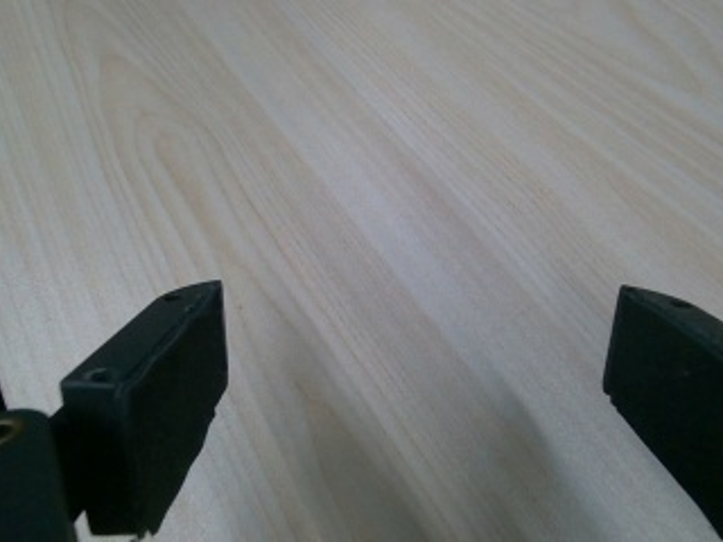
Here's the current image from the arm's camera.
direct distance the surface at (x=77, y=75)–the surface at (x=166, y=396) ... 17.1 centimetres
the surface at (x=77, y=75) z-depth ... 19.0 centimetres
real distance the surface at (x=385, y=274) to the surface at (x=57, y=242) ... 10.5 centimetres
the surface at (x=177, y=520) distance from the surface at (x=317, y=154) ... 11.6 centimetres
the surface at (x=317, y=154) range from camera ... 16.8 centimetres
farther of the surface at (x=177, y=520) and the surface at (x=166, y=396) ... The surface at (x=177, y=520)
